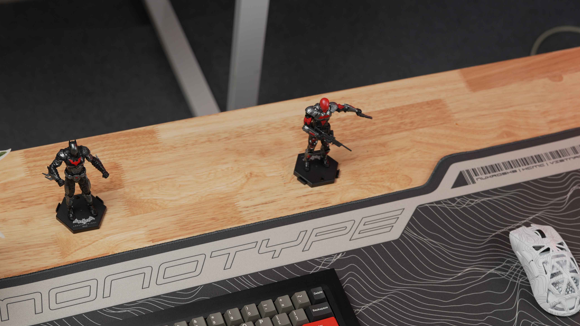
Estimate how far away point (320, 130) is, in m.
1.19
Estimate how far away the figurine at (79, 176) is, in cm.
113.0
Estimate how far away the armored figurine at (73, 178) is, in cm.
113.0
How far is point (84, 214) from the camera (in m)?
1.18
